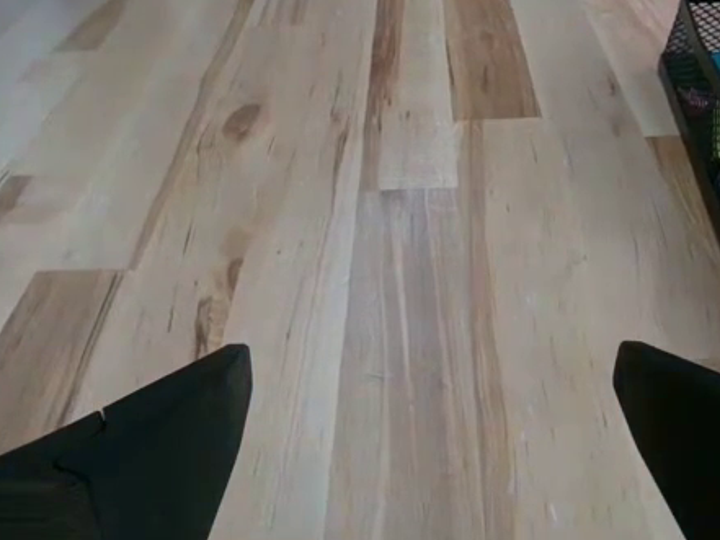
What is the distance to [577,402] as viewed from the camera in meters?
0.16

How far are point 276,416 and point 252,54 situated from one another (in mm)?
239

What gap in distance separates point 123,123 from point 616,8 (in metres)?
0.30

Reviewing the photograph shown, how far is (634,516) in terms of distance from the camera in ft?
0.46

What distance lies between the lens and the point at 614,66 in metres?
0.28

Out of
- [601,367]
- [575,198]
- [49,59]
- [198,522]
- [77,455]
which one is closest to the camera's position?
[77,455]

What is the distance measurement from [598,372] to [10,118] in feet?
1.08

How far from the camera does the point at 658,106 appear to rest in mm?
252

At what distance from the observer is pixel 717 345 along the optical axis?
0.548 feet

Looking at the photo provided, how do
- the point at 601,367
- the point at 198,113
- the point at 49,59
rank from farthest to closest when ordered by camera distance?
1. the point at 49,59
2. the point at 198,113
3. the point at 601,367

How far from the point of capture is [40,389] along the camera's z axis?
188 mm

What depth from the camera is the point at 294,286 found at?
205 millimetres

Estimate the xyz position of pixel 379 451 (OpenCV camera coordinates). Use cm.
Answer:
(0.6, 5.5, 15.9)

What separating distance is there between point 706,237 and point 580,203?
0.05 m

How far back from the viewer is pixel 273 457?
0.16 metres

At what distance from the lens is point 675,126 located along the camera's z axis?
0.24 metres

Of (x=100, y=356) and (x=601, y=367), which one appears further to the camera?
(x=100, y=356)

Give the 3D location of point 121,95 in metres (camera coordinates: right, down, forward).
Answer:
(-0.135, -0.099, 0.310)

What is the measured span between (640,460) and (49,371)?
0.647 ft

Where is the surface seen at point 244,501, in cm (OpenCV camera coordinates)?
(-3.4, 6.8, 15.5)

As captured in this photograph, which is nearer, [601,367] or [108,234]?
[601,367]

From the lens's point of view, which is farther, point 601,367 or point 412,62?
point 412,62
